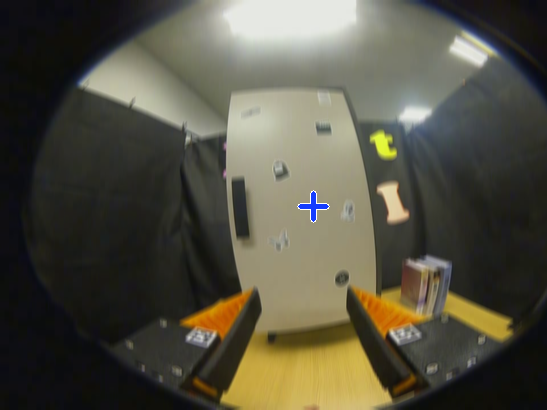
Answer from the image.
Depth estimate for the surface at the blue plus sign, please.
Its depth is about 40.6 centimetres.
